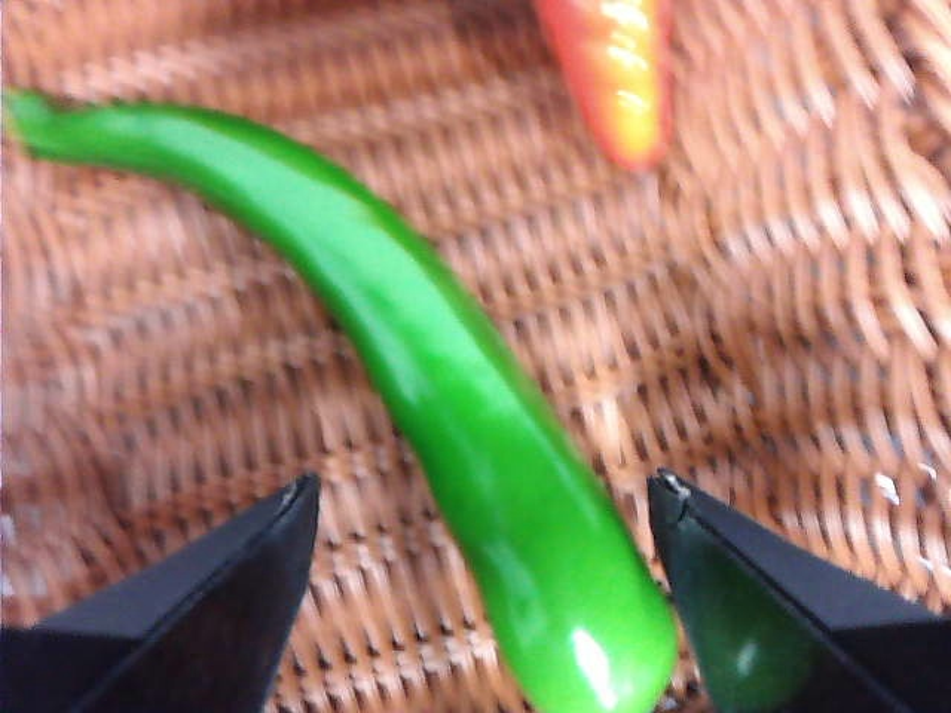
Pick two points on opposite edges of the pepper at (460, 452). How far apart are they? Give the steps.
Actual size ≈ 13.4 cm
Edge pixels: (143, 104), (668, 680)
Size in pixels = sqrt((668 - 143)^2 + (680 - 104)^2) = 779 px
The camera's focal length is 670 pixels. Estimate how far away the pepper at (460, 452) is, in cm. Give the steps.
Depth = focal length * actual size / size in pixels = 670 * 13.4 / 779 = 11.5 cm
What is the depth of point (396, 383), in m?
0.118
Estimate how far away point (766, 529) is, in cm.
8.5
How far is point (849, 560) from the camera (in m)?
0.128
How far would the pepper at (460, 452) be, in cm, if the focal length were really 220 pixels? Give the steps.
Depth = focal length * actual size / size in pixels = 220 * 13.4 / 779 = 3.8 cm
